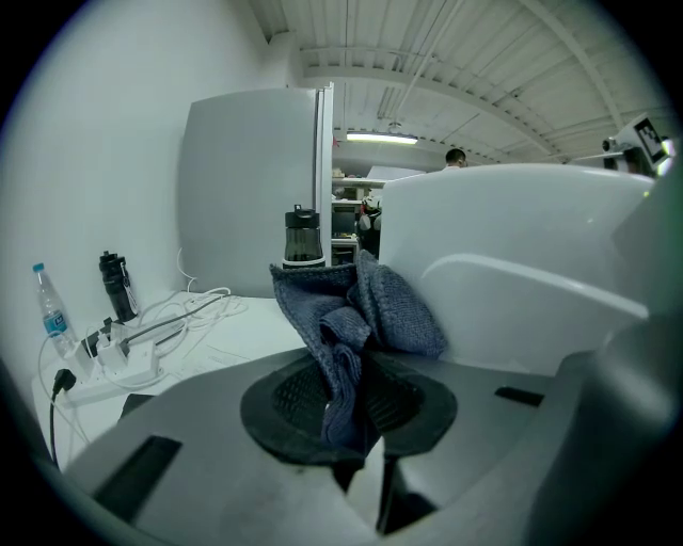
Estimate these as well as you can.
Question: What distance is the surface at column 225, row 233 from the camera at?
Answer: About 1.5 ft

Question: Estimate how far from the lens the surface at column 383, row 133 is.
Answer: About 6.9 ft

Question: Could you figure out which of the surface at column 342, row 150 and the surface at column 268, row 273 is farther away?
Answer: The surface at column 342, row 150

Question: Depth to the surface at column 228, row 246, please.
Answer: About 1.6 ft

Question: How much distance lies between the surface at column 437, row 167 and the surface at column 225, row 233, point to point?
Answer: About 13.8 ft

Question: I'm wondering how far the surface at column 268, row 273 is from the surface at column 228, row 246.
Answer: About 0.5 ft

